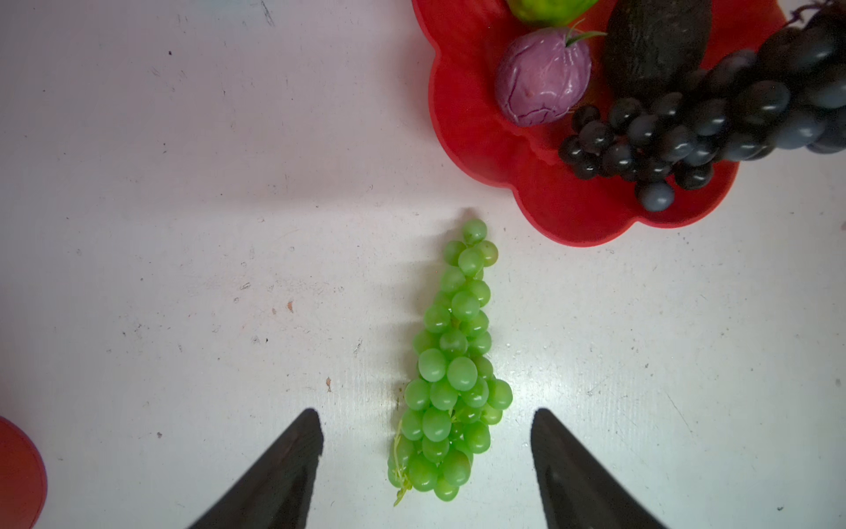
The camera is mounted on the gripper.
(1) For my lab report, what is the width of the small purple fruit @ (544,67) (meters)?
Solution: ~0.057 meters.
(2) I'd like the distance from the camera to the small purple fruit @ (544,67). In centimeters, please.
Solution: ~17.9 centimeters.
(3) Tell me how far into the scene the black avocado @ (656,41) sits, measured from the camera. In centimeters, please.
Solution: ~18.9 centimeters.
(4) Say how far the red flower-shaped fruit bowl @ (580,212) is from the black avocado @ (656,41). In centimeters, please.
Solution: ~10.9 centimeters.
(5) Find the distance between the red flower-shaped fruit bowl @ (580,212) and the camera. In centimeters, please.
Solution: ~20.6 centimeters.
